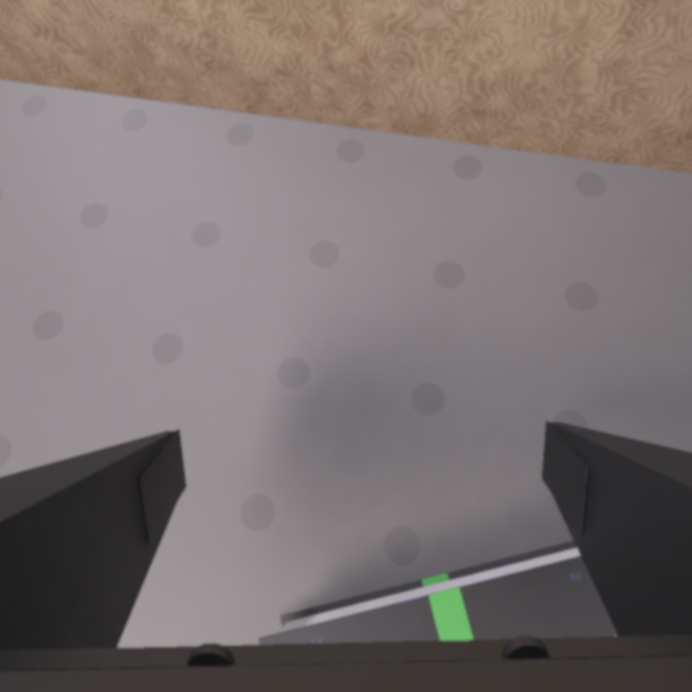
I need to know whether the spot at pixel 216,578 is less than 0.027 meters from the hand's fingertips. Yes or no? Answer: No
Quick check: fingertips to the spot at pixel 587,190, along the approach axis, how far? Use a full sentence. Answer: Measured along the approach axis, the fingertips are short of the spot at pixel 587,190 by 0.074 meters.
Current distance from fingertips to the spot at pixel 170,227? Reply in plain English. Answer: Distance from the fingertips to the spot at pixel 170,227: 0.116 meters.
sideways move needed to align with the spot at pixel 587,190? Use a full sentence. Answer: The horizontal offset in the image from the tool tip to the spot at pixel 587,190 is 0.081 meters right.
